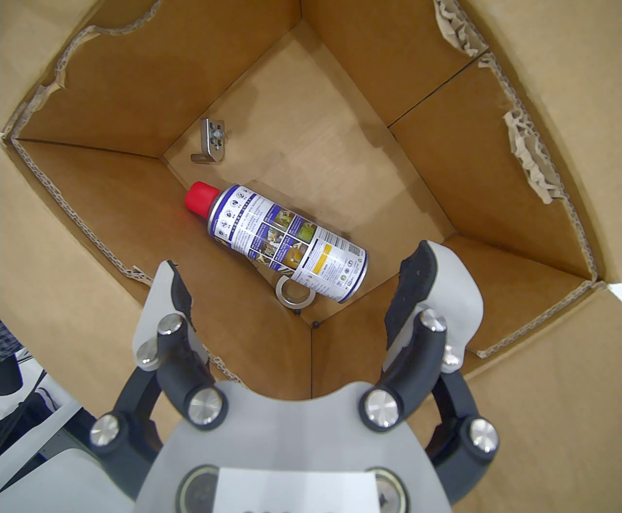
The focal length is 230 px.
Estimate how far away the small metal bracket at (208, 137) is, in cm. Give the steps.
True size ≈ 4.4 cm
Opposite edges: (207, 163), (209, 118)
Apparent size = sqrt((209 - 207)^2 + (163 - 118)^2) = 45 px
Depth = focal length * true size / apparent size = 230 * 4.4 / 45 = 22.5 cm
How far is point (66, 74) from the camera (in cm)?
12.0
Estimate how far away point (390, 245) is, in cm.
27.7
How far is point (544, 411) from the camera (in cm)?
10.6
